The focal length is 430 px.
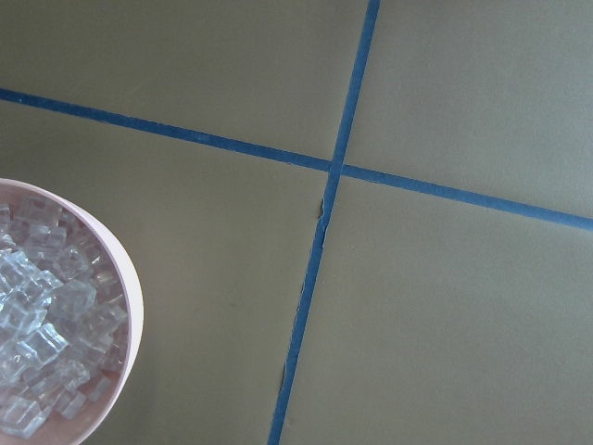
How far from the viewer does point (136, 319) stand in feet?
1.013

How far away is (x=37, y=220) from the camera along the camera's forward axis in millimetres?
329

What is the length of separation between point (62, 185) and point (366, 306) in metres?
0.293

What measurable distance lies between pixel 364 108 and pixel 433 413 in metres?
0.279

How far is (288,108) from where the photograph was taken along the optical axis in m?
0.382

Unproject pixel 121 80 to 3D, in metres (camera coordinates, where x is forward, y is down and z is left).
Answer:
(0.384, -0.126, 0.157)

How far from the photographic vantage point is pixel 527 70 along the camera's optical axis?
0.378 m

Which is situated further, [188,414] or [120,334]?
[188,414]

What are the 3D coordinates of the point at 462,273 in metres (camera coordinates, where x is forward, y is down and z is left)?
(0.381, 0.047, -0.147)

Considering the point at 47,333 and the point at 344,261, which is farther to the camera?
the point at 344,261

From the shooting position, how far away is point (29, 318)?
323 millimetres

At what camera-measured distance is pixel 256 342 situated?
384mm

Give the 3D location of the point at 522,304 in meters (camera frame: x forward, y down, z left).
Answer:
(0.381, 0.074, -0.200)

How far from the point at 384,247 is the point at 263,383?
0.163 meters

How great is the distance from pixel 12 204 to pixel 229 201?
0.168 m

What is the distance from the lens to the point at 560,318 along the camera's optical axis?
1.250 ft

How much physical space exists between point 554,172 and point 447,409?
0.757 ft

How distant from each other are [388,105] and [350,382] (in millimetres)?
250

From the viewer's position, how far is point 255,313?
38.4 centimetres

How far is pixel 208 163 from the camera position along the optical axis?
38.3 cm
